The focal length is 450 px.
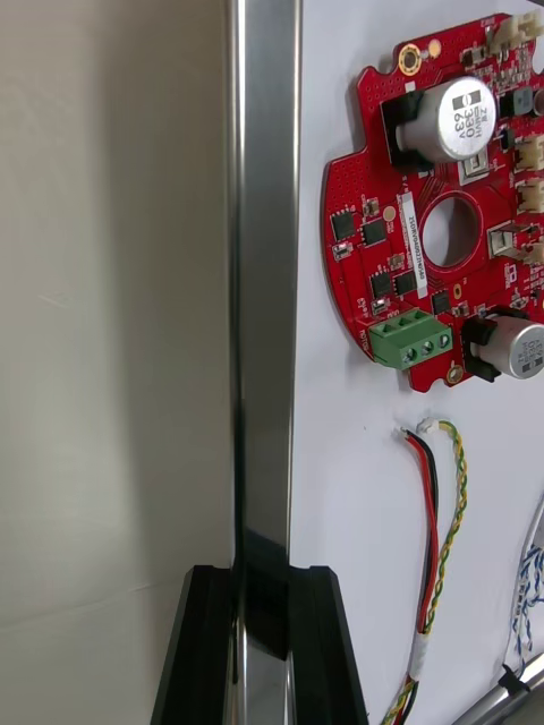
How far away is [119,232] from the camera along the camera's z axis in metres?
0.111

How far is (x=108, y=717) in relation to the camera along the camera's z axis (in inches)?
5.90

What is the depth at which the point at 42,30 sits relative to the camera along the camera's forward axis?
0.093m
